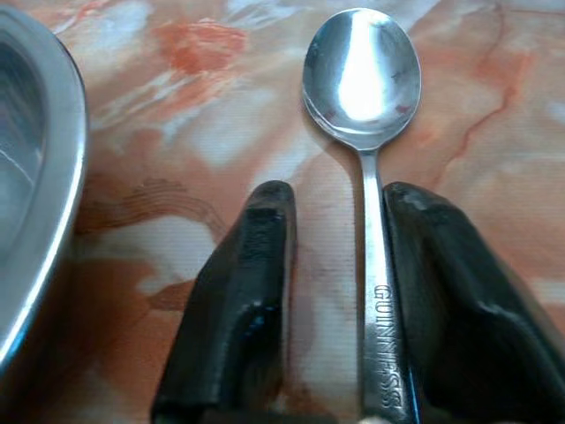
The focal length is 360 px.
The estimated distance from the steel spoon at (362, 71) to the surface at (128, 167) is 89 millimeters.
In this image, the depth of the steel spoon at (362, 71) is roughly 129 millimeters.
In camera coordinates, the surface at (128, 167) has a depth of 120 millimeters.
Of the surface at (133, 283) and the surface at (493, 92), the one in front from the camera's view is the surface at (133, 283).
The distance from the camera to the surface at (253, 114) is 128 millimeters.
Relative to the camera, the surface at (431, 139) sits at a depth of 116 millimeters.
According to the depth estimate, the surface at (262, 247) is 64 millimeters from the camera.
